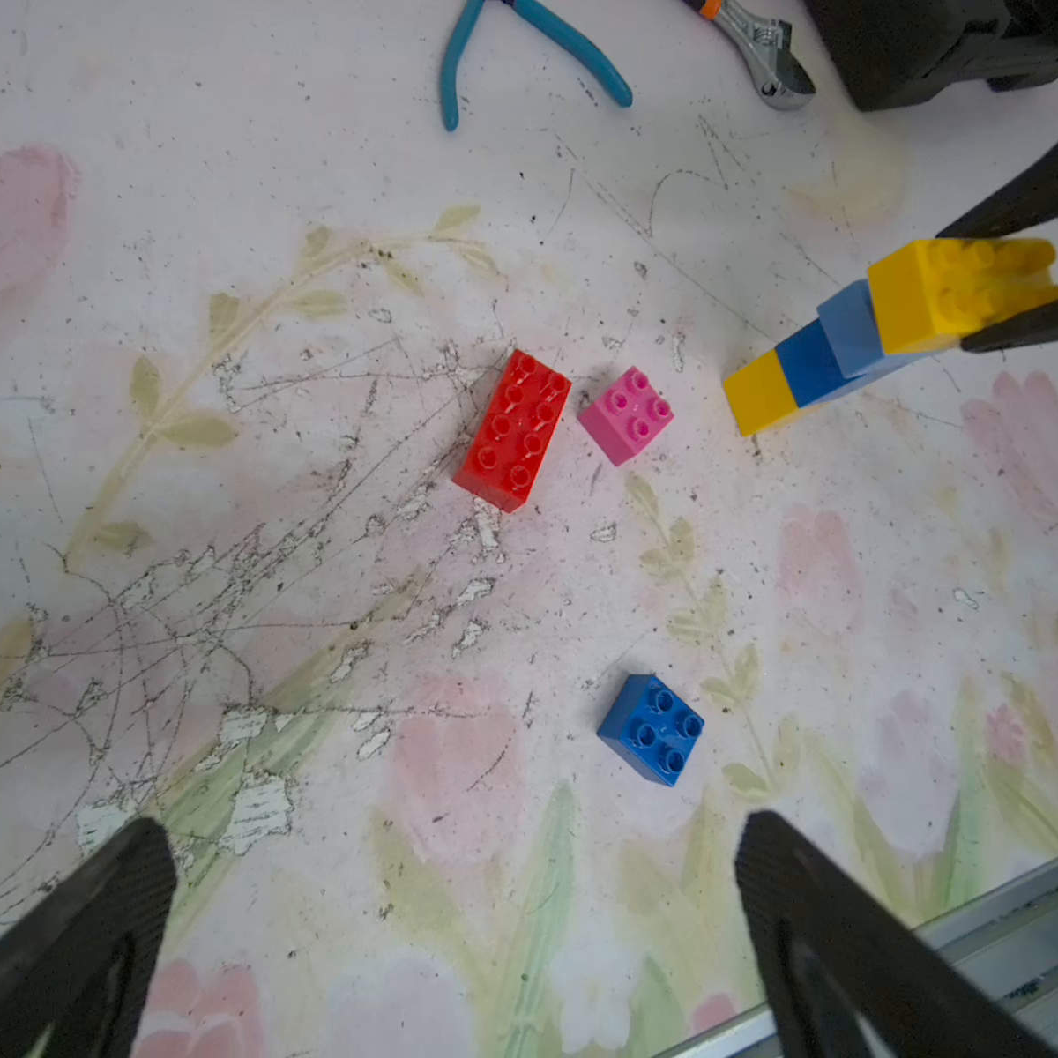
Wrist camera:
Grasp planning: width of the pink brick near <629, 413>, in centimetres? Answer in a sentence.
The physical width of the pink brick near <629, 413> comes out to 3.7 cm.
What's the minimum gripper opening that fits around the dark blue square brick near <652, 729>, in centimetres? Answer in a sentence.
The real-world width of the dark blue square brick near <652, 729> is close to 3.7 cm.
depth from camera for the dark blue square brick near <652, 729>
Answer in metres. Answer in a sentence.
In this image, the depth of the dark blue square brick near <652, 729> is roughly 0.247 m.
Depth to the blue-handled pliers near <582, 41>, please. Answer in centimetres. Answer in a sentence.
Along the camera's viewing axis, the blue-handled pliers near <582, 41> is 34.4 cm out.
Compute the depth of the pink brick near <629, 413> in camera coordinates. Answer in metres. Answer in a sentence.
The camera sees the pink brick near <629, 413> at a depth of 0.285 m.
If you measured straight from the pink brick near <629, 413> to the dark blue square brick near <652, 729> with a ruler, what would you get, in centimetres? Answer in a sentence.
The distance from the pink brick near <629, 413> to the dark blue square brick near <652, 729> is 13.5 cm.
